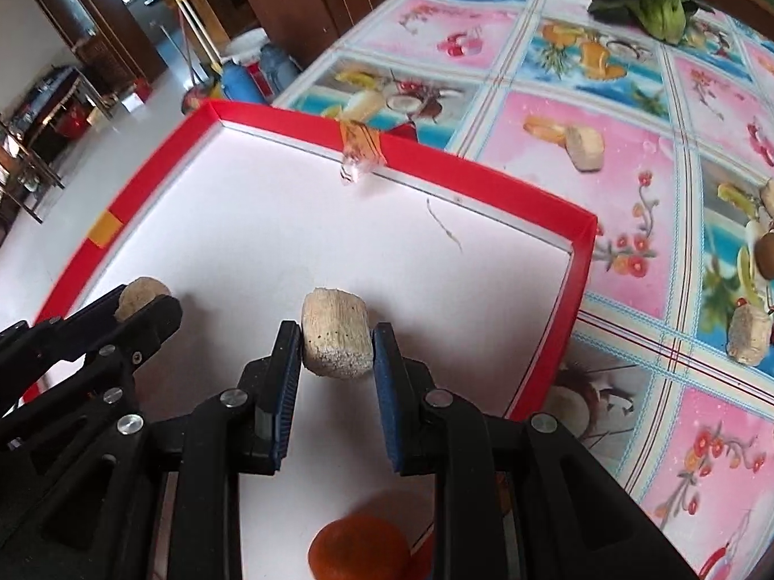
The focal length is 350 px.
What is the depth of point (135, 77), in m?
2.879
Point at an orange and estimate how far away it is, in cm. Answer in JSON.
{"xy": [367, 539], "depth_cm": 8.0}
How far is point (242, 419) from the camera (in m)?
0.072
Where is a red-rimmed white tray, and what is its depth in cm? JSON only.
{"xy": [243, 214], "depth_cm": 20.0}
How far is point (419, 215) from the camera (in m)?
0.167
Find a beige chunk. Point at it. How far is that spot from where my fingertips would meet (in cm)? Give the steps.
Where the fingertips would meet: pixel (339, 337), depth ≈ 12.9 cm
Beige chunk: pixel (335, 317), depth ≈ 11.4 cm
Ahead = object depth − fingertip depth = 11.4 − 12.9 = -1.5 cm
Right of the fingertips ≈ -0.1 cm
Down from the fingertips ≈ -1.1 cm
Distance = √(ahead² + right² + down²) = √((-1.5)² + (-0.1)² + (-1.1)²) = 1.9 cm
